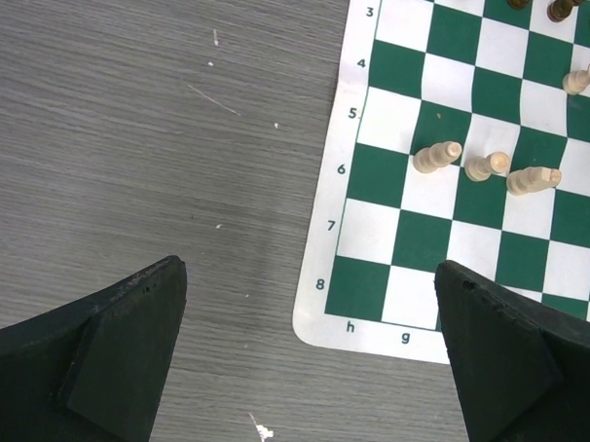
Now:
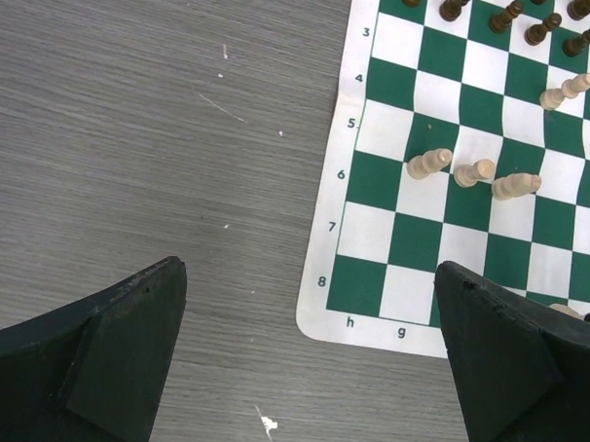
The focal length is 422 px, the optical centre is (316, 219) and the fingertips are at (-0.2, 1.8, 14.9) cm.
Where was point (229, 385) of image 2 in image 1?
[222, 392]
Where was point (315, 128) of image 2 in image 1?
[314, 120]
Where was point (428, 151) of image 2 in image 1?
[436, 144]
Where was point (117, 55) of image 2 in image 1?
[100, 44]
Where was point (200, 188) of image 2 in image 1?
[189, 186]
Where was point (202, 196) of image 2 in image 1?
[191, 194]
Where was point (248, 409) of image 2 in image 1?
[243, 417]
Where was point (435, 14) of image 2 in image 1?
out of view
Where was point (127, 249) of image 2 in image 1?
[113, 252]
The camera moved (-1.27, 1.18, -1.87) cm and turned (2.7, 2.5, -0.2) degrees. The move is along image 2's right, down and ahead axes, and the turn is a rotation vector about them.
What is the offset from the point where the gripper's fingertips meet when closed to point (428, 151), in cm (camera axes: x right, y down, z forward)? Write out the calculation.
In image 1: (436, 144)
Lens distortion: small
Corrected for the turn = (436, 144) rotated by (-2.7, -2.5, 0.2) degrees = (416, 165)
Disparity in y = 165 − 151 = 14 px
Pixels from centre = 165 − 219 = -54 px
Depth = (focal length × move down − pixels from centre × move ahead) ÷ disparity = (422 × 1.18 − (-54) × (-1.87)) ÷ 14 = (497.96 − 100.98) ÷ 14 = 396.98 ÷ 14 = 28.4 cm
Right of the camera = (x − centre x) × depth ÷ focal length = (428 − 316) × 28.4 ÷ 422 = 7.5 cm
Down from the camera = (y − centre y) × depth ÷ focal length = (151 − 219) × 28.4 ÷ 422 = -4.6 cm
Offset = (right, down, depth) − fingertips = (7.5, -4.6, 28.4) − (-0.2, 1.8, 14.9) = (7.7, -6.4, 13.5) cm
Between the fingers? no
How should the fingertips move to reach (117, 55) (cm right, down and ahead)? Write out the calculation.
In image 1: (100, 44)
Lens distortion: small
Corrected for the turn = (100, 44) rotated by (-2.7, -2.5, 0.2) degrees = (81, 62)
Disparity in x = 81 − 117 = -36 px
Pixels from centre = 81 − 316 = -235 px
Depth = (focal length × move right − pixels from centre × move ahead) ÷ disparity = (422 × (-1.27) − (-235) × (-1.87)) ÷ (-36) = (-535.94 − 439.45) ÷ (-36) = -975.39 ÷ (-36) = 27.1 cm
Right of the camera = (x − centre x) × depth ÷ focal length = (117 − 316) × 27.1 ÷ 422 = -12.8 cm
Down from the camera = (y − centre y) × depth ÷ focal length = (55 − 219) × 27.1 ÷ 422 = -10.5 cm
Offset = (right, down, depth) − fingertips = (-12.8, -10.5, 27.1) − (-0.2, 1.8, 14.9) = (-12.6, -12.3, 12.2) cm
Between the fingers? no
